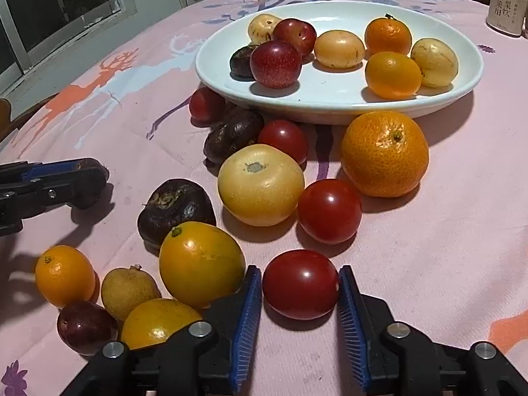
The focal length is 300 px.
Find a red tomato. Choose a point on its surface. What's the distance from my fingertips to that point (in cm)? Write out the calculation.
Where the fingertips would meet: at (303, 281), depth: about 12.9 cm
Red tomato: at (301, 283), depth: about 10.6 cm
Forward = object depth - fingertip depth = 10.6 - 12.9 = -2.3 cm
Right of the fingertips: about -0.1 cm
Down from the fingertips: about -0.6 cm
Distance = sqrt(forward^2 + right^2 + down^2) = sqrt((-2.3)^2 + (-0.1)^2 + (-0.6)^2) = 2.4 cm
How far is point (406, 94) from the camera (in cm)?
18.7
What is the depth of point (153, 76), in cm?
29.1
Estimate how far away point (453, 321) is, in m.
0.108
